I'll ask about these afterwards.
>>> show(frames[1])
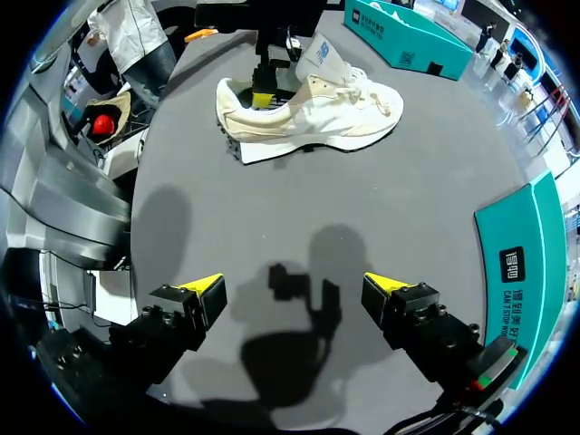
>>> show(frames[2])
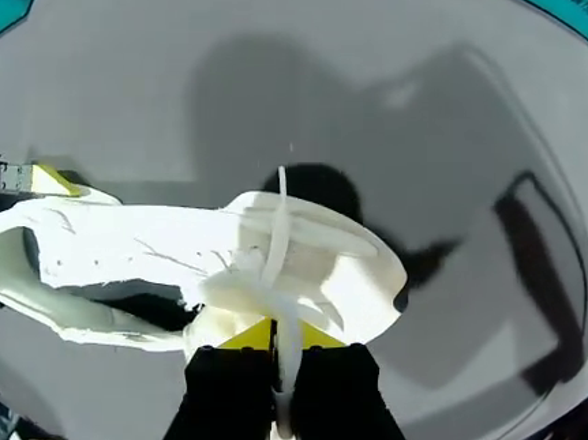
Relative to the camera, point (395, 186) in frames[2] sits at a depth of one hundred ninety-six millimetres.
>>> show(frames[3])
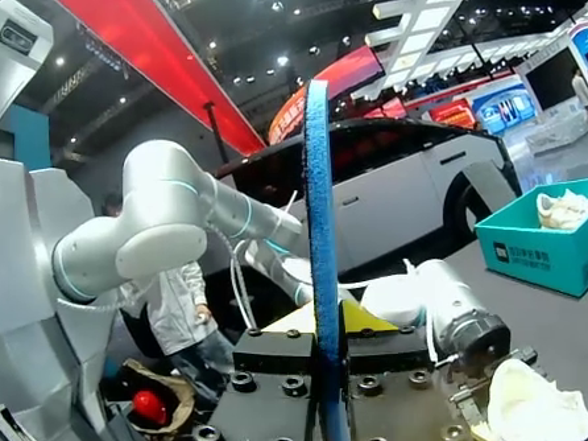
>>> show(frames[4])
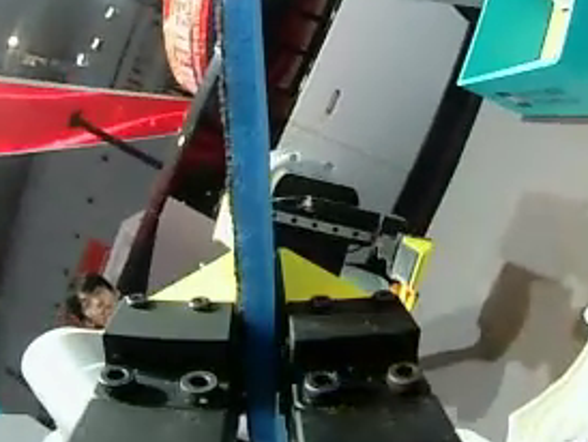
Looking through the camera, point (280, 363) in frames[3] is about seventy-nine millimetres away.
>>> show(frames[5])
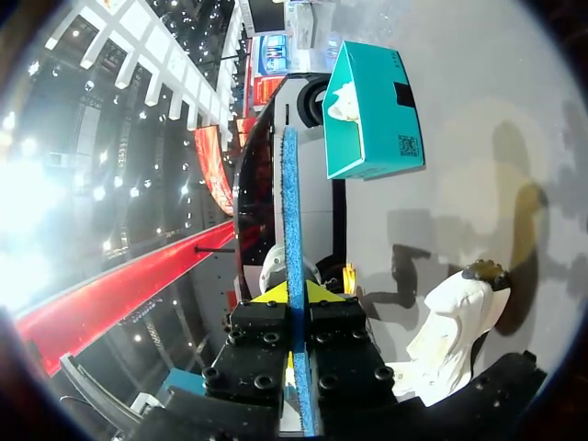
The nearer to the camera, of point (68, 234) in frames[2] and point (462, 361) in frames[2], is point (68, 234) in frames[2].
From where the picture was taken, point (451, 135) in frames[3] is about two thousand four hundred seventy millimetres away.
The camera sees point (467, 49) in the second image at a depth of one hundred eighty-two millimetres.
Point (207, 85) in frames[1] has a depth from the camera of three hundred fifty-four millimetres.
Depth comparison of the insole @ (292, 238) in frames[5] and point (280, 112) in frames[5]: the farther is point (280, 112) in frames[5].
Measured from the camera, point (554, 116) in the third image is three thousand eight hundred ninety-six millimetres away.
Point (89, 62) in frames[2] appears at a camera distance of one hundred eighty millimetres.
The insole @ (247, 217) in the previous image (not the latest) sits ninety millimetres from the camera.
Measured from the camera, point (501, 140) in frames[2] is one hundred ninety-two millimetres away.
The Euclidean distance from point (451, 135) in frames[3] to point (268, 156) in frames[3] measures one thousand nine hundred twenty-three millimetres.
